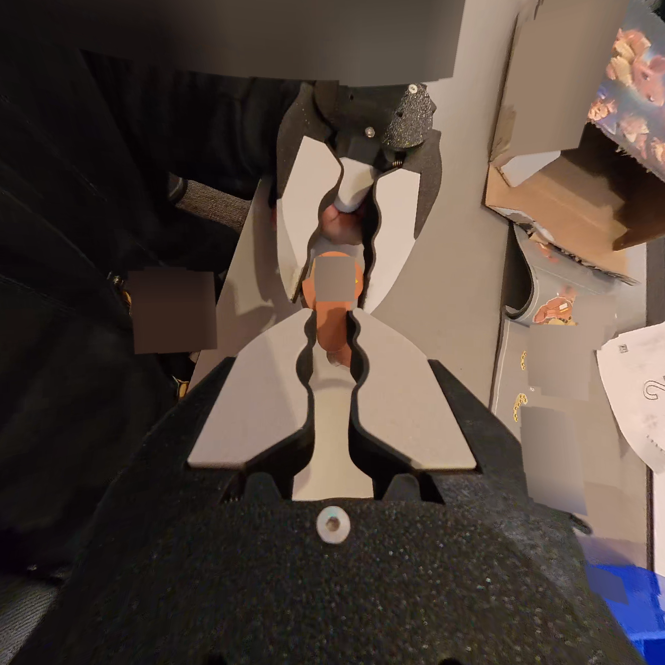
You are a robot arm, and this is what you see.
the spot at 508,466 distance to camera	2.5 inches
Euclidean the spot at 508,466–the spot at 35,229	9.9 inches
measured depth of the spot at 103,341	9.2 inches
the spot at 207,450 z-depth	2.6 inches
sensor-to-spot at 477,9 distance	15.6 inches
